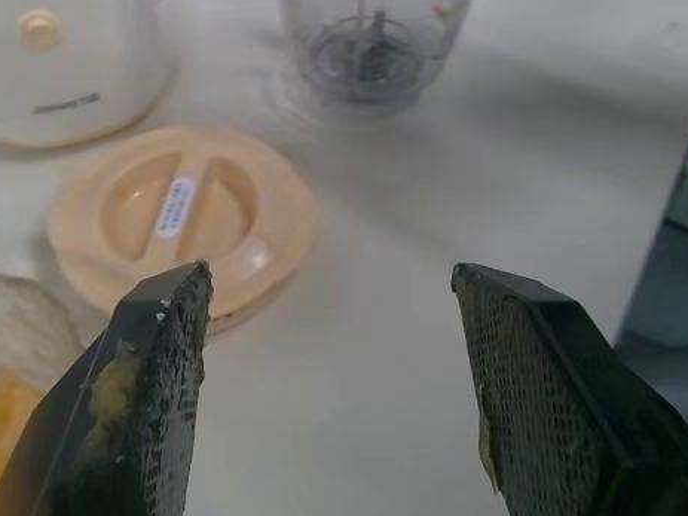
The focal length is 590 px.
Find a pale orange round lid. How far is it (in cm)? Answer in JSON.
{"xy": [179, 197], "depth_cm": 29.2}
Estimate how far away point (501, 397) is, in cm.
8.4
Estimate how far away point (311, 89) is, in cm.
38.2
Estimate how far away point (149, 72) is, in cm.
35.6
